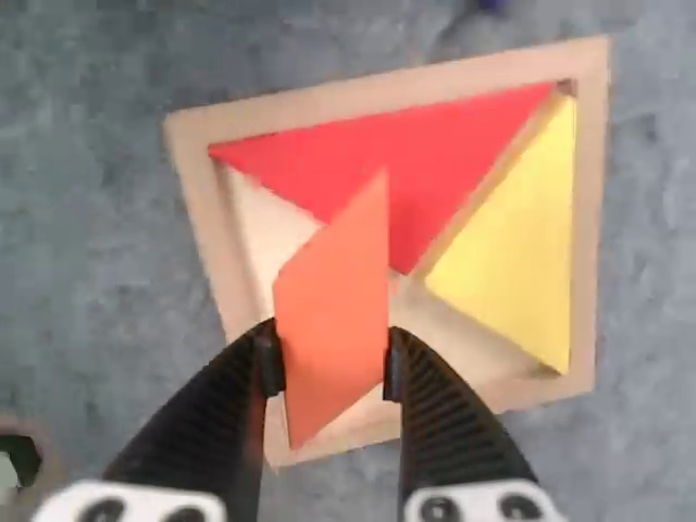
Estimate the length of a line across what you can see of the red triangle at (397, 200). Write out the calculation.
Physical size ≈ 4.9 cm
Endpoints: (381, 113), (410, 270)
Apparent size = sqrt((410 - 381)^2 + (270 - 113)^2) = 160 px
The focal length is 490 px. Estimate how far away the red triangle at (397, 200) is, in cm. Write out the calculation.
Depth = focal length * physical size / apparent size = 490 * 4.9 / 160 = 15.0 cm
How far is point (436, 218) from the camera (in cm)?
15.0
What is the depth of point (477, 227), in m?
0.155
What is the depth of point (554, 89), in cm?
14.4
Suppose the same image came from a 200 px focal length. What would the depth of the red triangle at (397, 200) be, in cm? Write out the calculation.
Depth = focal length * physical size / apparent size = 200 * 4.9 / 160 = 6.1 cm
